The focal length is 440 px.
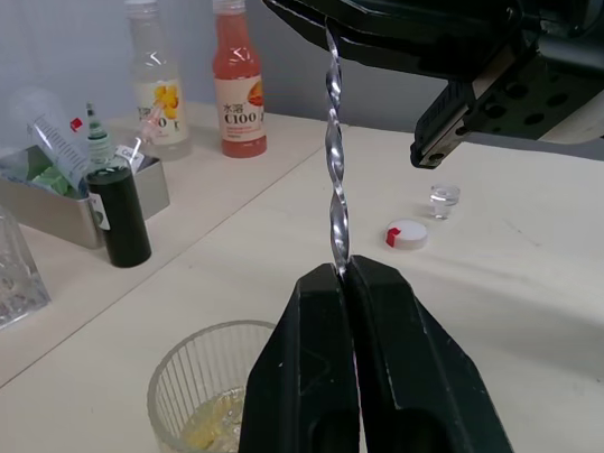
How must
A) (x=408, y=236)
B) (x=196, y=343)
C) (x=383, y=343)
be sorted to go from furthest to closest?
(x=408, y=236) → (x=196, y=343) → (x=383, y=343)

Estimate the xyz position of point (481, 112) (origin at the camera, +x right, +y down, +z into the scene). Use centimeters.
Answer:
(5.8, -3.7, 14.2)

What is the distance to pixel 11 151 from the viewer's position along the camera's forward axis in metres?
0.484

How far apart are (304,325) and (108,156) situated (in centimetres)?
34.6

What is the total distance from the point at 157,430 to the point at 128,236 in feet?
0.823

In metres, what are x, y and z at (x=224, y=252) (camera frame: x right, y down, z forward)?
(-0.073, 0.025, 0.417)

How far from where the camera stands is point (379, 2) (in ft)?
0.375

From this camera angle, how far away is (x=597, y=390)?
0.268 m

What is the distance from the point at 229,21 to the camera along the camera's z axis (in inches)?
21.46

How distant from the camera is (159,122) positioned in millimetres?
572

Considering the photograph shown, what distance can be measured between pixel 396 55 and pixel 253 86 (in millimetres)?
477

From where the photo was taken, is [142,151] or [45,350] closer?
[45,350]

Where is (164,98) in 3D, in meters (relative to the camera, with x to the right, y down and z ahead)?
(-0.176, -0.164, 0.563)

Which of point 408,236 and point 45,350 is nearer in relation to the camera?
point 45,350

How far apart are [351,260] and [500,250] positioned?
1.174 feet

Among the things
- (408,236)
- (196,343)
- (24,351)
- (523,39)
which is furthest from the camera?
(408,236)

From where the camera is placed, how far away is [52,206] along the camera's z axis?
41.9 centimetres

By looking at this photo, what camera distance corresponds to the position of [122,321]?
34.4cm

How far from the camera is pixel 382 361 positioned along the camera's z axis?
6.2 cm

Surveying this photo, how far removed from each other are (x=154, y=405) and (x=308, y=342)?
0.419 ft

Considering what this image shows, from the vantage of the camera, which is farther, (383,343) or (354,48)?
(354,48)

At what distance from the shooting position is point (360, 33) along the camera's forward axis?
0.122 meters

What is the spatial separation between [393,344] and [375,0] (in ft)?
0.297
